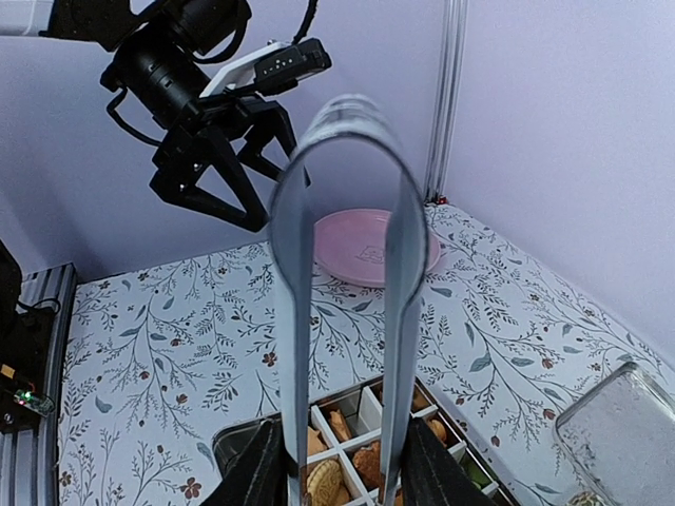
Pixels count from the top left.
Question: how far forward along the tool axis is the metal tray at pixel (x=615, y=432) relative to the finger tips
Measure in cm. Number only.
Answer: 9.8

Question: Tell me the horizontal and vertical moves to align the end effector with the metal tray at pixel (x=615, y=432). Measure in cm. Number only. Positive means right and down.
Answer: [+29.6, +20.5]

